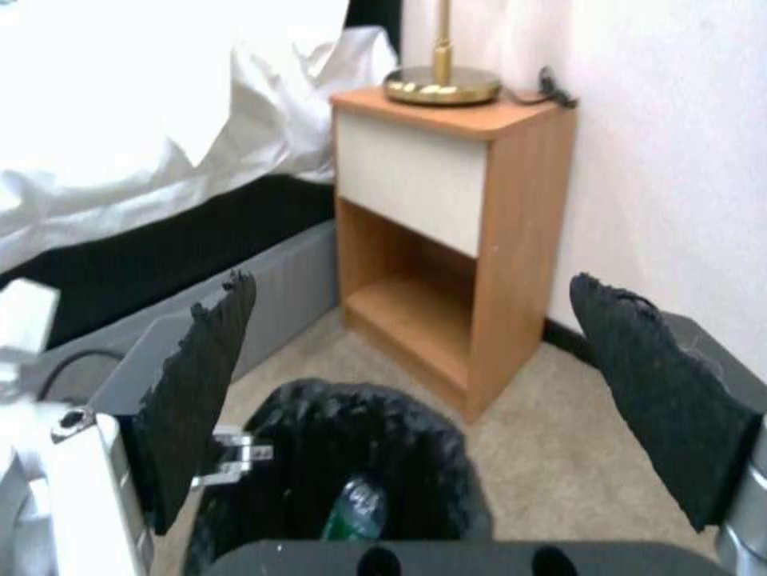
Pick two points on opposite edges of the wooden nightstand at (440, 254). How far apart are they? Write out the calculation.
Actual size ≈ 50.2 cm
Edge pixels: (337, 246), (555, 264)
Size in the image = √((555 − 337)² + (264 − 246)²) = 219 px
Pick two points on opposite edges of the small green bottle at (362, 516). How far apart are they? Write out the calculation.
Actual size ≈ 6.4 cm
Edge pixels: (333, 504), (385, 526)
Size in the image = √((385 − 333)² + (526 − 504)²) = 56 px
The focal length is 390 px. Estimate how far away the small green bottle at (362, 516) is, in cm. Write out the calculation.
Distance = focal length × actual size / size in the image = 390 × 6.4 / 56 = 44.6 cm
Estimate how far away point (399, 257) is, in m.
1.080
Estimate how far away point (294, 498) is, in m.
0.473
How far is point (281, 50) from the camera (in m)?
0.824
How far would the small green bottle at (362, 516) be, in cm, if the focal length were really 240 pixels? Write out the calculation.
Distance = focal length × actual size / size in the image = 240 × 6.4 / 56 = 27.4 cm
